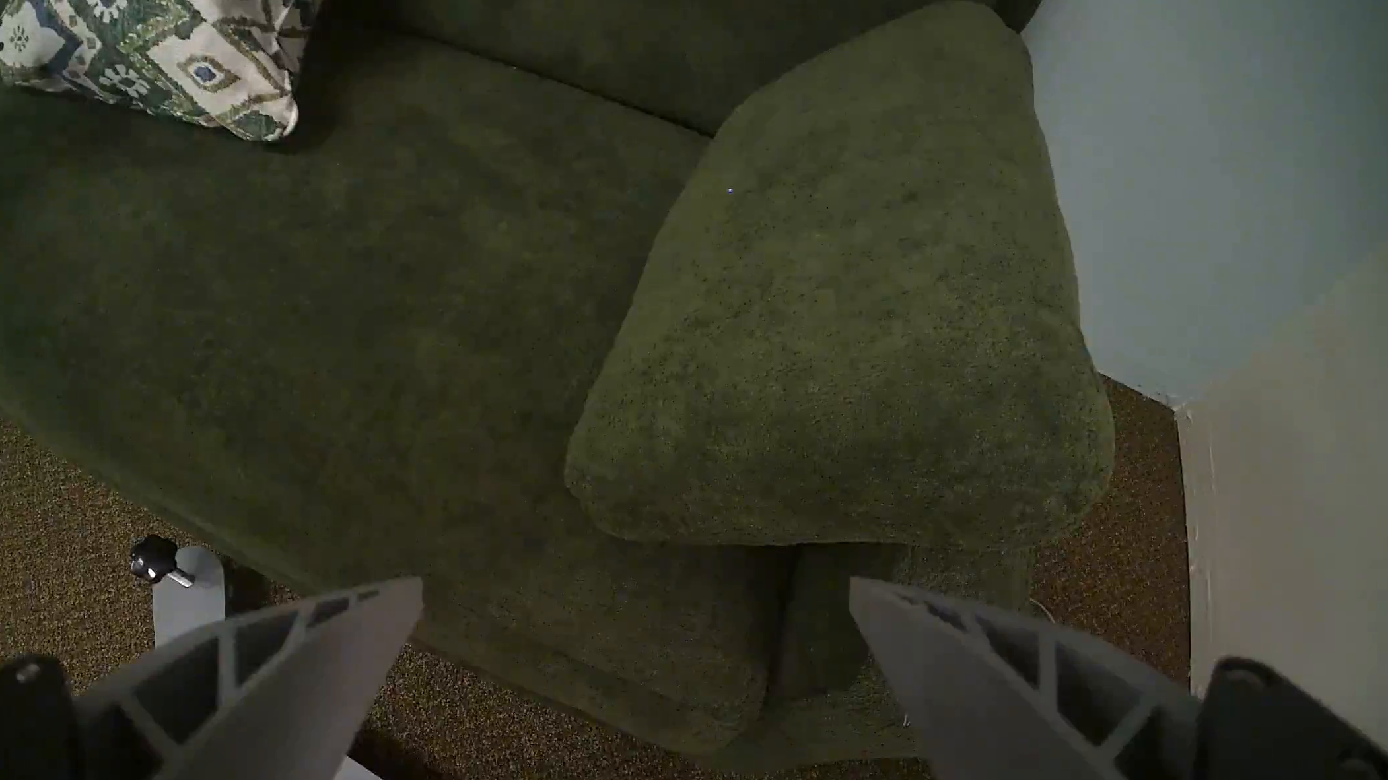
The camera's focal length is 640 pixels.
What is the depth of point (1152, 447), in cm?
126.9
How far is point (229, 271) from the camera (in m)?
0.50
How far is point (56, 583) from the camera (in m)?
0.83
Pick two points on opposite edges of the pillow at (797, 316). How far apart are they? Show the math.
Real span ~ 27.4 cm
Endpoints: (606, 360), (1071, 254)
Apparent span = sqrt((1071 - 606)**2 + (360 - 254)**2) = 477 px
